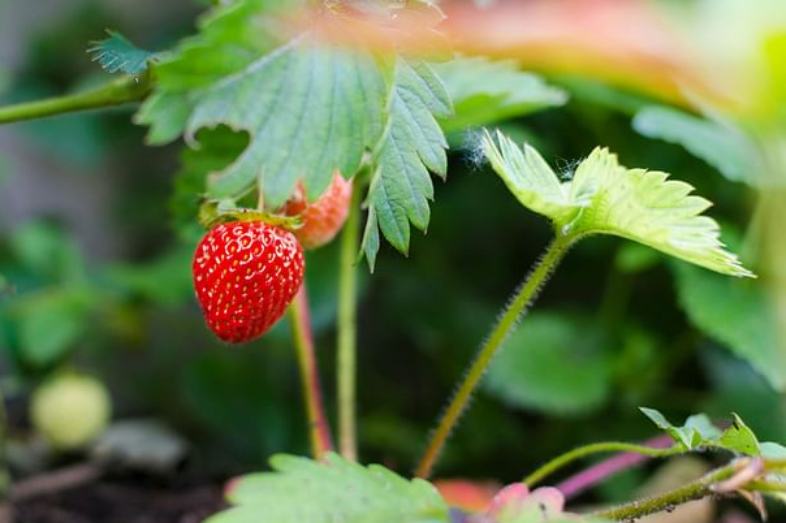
> How wide do my fingers need to spread to hold the ripe red strawberry at 246,277 in inches? No need to be exact.
1 inch.
> Before I go further, how long is the strawberry calyx at 242,214 in inches? No need to be exact.
1 inch.
> For the strawberry stem at 348,332 and the strawberry calyx at 242,214, which is farther from the camera?
The strawberry stem.
